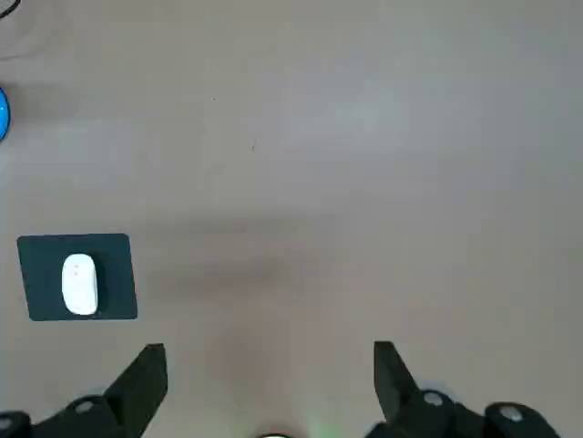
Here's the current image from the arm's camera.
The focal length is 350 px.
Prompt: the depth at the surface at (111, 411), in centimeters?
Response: 10.2 centimeters

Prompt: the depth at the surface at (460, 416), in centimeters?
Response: 9.3 centimeters

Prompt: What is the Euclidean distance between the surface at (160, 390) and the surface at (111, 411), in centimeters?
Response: 4.3 centimeters

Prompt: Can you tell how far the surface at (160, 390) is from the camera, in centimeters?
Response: 14.3 centimeters

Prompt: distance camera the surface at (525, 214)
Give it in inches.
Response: 24.2 inches

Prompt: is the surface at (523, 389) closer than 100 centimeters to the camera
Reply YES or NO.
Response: YES

